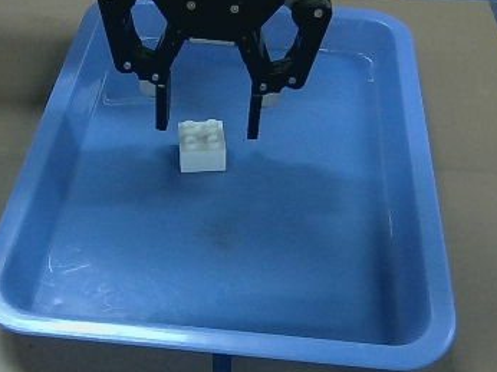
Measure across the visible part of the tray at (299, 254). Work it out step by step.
Actual size: about 26.3 cm
Edge pixels: (27, 156), (436, 195)
Size in the image = sqrt((436 - 27)^2 + (195 - 156)^2) = 411 px
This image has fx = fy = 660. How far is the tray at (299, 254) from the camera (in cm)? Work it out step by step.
Distance from the camera = focal length * actual size / size in the image = 660 * 26.3 / 411 = 42.2 cm
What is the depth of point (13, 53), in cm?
55.8
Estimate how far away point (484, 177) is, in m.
0.471
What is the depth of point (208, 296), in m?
0.399
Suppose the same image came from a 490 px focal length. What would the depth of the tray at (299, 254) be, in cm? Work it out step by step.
Distance from the camera = focal length * actual size / size in the image = 490 * 26.3 / 411 = 31.4 cm
